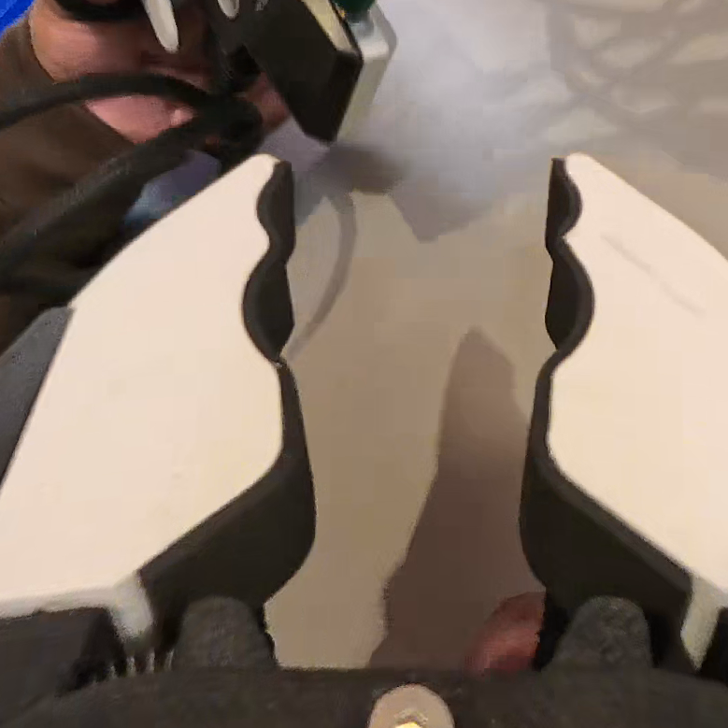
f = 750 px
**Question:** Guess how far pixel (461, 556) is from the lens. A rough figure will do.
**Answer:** 19 centimeters

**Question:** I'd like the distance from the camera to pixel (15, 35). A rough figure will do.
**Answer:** 29 centimeters

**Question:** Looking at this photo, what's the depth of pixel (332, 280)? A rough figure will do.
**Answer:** 27 centimeters

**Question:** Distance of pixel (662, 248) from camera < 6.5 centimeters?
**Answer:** no

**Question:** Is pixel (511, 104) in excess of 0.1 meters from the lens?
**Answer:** yes

